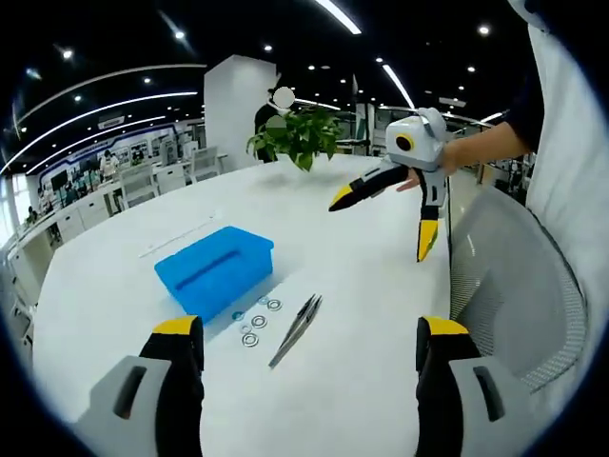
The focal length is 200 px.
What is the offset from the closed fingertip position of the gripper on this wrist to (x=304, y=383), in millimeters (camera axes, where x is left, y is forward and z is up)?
(8, 42, -95)

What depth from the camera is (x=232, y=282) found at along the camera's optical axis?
251 mm

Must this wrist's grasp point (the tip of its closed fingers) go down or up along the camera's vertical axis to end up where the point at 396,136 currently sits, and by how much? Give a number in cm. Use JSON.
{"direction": "up", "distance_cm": 18.0}

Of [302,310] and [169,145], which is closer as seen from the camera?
[302,310]

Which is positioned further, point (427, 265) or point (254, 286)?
point (427, 265)

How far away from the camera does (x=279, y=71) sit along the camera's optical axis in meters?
3.17

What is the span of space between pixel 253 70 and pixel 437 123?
12.559 ft

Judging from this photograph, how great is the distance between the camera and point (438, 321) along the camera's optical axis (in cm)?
8.3

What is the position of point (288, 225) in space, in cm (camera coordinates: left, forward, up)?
(4.7, 48.1, 1.0)

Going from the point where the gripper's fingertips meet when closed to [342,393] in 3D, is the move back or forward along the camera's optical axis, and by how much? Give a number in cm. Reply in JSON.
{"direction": "forward", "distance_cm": 2.9}

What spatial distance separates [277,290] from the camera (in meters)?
0.28

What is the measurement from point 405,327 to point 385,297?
0.06m

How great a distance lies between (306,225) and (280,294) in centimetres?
23.0

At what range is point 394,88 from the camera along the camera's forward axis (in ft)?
12.96

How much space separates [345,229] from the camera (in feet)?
1.50

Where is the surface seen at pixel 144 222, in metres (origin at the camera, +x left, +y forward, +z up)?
(0.573, 0.527, 0.024)

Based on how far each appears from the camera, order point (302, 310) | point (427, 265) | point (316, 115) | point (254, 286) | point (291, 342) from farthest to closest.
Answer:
point (316, 115)
point (427, 265)
point (254, 286)
point (302, 310)
point (291, 342)

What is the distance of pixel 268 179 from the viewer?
0.95 m

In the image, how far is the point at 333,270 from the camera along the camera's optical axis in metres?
0.33

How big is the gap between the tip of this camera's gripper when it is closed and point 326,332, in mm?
121

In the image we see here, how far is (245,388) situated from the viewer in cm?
14.7

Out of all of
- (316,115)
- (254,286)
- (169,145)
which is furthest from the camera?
(169,145)

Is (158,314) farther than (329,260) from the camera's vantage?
No

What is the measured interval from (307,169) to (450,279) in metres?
0.65

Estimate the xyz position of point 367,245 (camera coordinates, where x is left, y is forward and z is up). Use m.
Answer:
(-0.119, 0.392, -0.032)

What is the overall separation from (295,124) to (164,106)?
5739 mm

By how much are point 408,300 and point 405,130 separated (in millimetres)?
233
